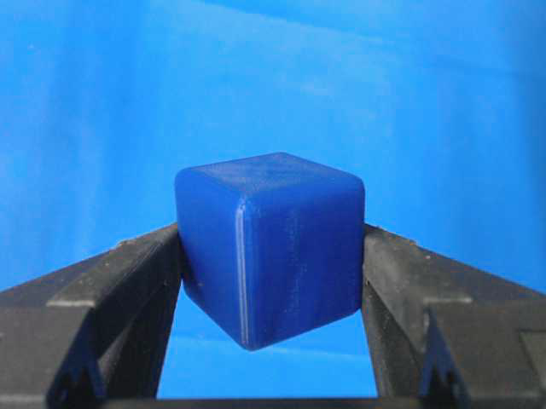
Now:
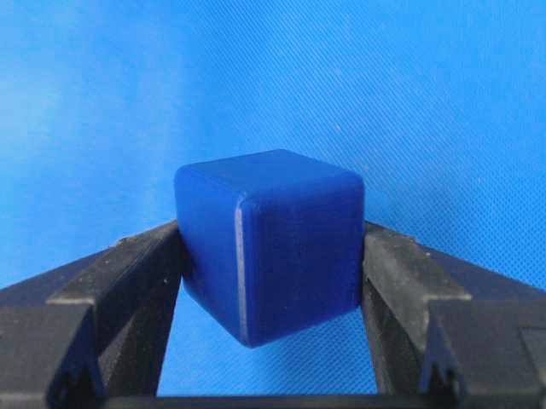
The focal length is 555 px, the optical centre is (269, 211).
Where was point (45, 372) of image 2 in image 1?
on the gripper
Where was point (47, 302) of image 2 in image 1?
on the gripper
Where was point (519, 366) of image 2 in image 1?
on the gripper
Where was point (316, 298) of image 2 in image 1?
moved
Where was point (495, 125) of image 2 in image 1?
hidden
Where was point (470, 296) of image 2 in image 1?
on the gripper
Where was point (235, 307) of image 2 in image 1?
moved
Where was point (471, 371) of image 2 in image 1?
on the gripper
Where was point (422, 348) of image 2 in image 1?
on the gripper
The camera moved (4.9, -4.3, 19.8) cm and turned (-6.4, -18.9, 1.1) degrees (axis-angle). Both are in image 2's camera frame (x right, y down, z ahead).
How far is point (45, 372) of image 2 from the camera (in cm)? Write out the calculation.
In image 1: it moves with the camera, so can't triangulate
Depth by eye ≈ 8.0 cm
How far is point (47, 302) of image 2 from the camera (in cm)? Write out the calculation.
In image 1: it moves with the camera, so can't triangulate
Depth by eye ≈ 9.1 cm
